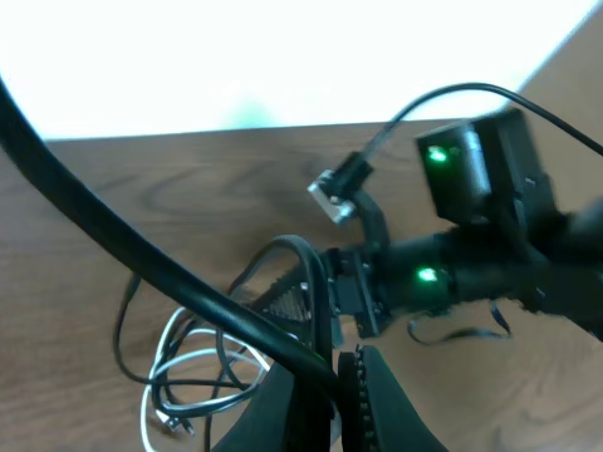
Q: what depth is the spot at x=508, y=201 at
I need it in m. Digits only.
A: 0.237
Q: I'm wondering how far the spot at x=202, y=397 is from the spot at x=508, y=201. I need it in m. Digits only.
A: 0.354
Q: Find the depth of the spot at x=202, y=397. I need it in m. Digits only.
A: 0.430
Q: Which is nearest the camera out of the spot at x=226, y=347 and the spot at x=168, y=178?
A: spot at x=226, y=347
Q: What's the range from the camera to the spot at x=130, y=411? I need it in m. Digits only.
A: 0.403
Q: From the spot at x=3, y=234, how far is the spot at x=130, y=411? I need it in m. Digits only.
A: 0.227
